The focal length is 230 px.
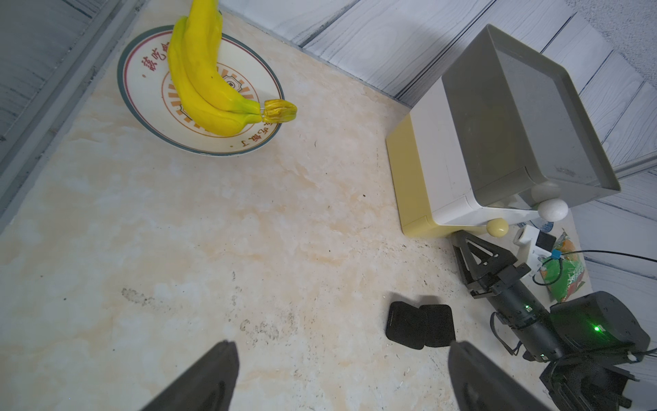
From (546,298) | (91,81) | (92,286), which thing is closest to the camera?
(92,286)

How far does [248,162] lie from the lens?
1.087ft

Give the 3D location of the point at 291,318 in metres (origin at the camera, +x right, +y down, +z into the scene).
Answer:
(-0.057, 0.123, 0.294)

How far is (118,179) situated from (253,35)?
1.013 feet

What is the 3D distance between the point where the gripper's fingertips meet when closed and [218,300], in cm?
22.4

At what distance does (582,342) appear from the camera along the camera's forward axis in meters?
0.28

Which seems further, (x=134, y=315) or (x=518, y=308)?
(x=518, y=308)

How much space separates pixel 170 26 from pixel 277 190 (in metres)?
0.26

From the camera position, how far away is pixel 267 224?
0.32 m

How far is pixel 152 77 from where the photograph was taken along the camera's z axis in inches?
11.85

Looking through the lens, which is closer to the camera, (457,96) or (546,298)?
(457,96)

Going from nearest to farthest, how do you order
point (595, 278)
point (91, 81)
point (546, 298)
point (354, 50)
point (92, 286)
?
point (92, 286) → point (91, 81) → point (354, 50) → point (546, 298) → point (595, 278)

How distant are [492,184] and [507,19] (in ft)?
1.14

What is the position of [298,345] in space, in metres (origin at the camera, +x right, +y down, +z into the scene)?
(-0.047, 0.152, 0.288)

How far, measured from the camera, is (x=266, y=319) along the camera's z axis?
0.926ft

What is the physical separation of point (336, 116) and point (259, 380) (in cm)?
39.4

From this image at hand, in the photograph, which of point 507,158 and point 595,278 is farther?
point 595,278

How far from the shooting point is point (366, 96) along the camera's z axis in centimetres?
47.6

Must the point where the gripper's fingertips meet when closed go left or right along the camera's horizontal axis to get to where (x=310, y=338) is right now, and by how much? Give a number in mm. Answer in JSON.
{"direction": "left", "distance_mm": 32}

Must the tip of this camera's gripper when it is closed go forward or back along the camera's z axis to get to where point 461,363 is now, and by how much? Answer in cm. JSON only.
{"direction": "back", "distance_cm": 1.7}

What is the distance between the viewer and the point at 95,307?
0.738ft

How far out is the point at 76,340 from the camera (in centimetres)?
21.4

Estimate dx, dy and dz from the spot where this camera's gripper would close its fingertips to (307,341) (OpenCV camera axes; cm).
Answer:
(-3.6, 10.0, 19.8)

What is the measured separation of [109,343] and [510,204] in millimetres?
449

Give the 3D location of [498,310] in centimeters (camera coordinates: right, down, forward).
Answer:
(25.0, 13.4, 35.2)

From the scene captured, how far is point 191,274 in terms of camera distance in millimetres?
265

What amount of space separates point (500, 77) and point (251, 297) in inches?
14.71
